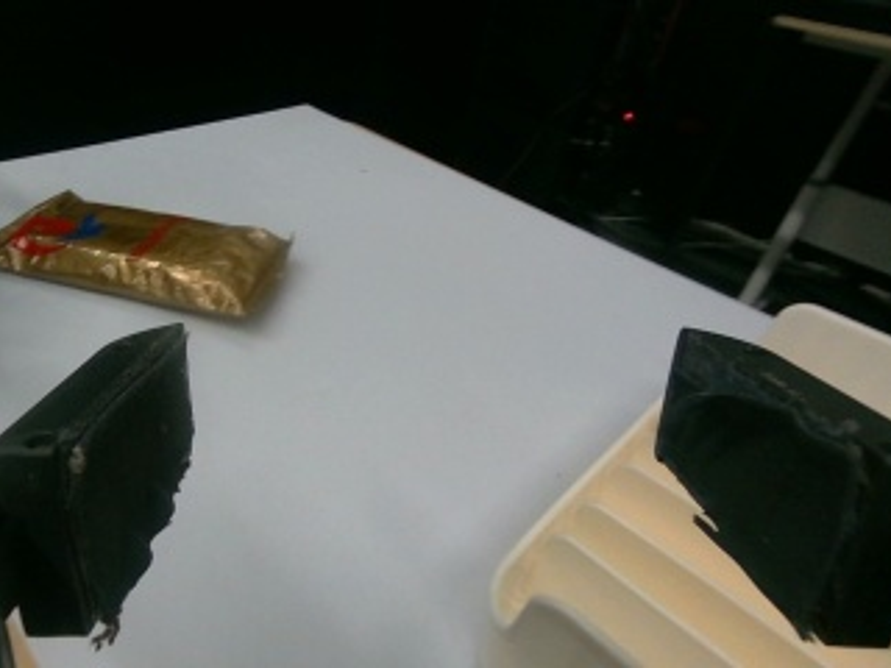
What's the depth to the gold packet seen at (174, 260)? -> ~38.3 centimetres
